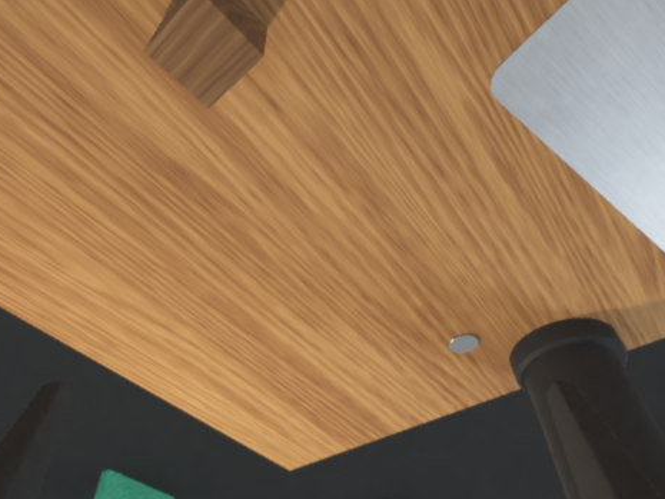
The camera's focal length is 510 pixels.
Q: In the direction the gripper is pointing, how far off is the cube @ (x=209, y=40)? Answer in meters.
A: To be level with the cube @ (x=209, y=40), the gripper must still advance 0.165 meters.
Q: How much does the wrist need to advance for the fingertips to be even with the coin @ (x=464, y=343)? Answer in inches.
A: Counting only the direction the gripper points, the coin @ (x=464, y=343) is ahead of the jaw tips by 8.1 inches.
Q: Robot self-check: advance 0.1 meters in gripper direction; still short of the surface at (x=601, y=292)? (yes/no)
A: yes
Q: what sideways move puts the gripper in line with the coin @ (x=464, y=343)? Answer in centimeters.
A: The horizontal offset in the image from the tool tip to the coin @ (x=464, y=343) is 13.6 centimeters right.
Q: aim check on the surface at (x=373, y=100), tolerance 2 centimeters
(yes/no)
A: no
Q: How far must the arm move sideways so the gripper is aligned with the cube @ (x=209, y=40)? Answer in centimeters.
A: Laterally, the cube @ (x=209, y=40) lies away from the gripper tips by 4.3 centimeters left.
